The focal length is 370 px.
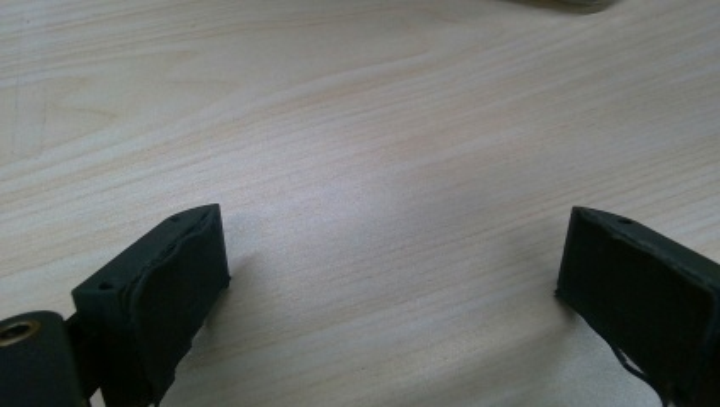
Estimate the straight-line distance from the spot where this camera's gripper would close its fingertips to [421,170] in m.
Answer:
0.020

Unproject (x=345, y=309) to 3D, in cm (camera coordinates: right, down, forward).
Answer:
(-0.4, 2.8, 9.6)

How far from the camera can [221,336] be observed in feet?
0.306

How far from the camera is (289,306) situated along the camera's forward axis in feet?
0.317

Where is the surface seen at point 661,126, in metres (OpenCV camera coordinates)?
(0.101, -0.026, 0.123)

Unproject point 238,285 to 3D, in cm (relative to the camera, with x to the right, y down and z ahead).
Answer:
(-3.3, 2.2, 9.9)

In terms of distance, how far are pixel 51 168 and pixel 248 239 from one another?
0.228 feet

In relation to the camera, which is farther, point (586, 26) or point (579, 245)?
point (586, 26)

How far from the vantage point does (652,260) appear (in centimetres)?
6.2

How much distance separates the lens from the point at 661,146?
4.69 inches

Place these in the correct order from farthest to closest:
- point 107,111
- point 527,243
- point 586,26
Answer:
point 586,26, point 107,111, point 527,243

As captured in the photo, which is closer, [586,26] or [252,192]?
[252,192]

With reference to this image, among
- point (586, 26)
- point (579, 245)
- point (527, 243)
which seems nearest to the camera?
point (579, 245)

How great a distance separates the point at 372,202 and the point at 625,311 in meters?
0.066

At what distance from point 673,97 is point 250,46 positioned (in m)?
0.155

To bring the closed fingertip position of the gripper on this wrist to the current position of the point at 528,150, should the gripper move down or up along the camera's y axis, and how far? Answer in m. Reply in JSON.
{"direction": "up", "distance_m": 0.025}

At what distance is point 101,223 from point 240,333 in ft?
0.177

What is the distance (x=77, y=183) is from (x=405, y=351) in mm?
109

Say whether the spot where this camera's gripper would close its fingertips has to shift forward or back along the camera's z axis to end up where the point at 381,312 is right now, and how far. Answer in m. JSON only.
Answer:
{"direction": "back", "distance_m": 0.018}

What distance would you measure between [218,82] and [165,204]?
50 millimetres

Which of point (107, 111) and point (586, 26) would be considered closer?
point (107, 111)

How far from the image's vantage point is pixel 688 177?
0.373 feet

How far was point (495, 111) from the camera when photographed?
126 millimetres

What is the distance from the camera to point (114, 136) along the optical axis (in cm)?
12.1

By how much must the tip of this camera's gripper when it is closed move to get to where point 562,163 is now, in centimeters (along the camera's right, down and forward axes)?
(5.5, -2.0, 0.3)

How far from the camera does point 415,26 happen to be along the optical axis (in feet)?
0.480

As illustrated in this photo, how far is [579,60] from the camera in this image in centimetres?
13.8
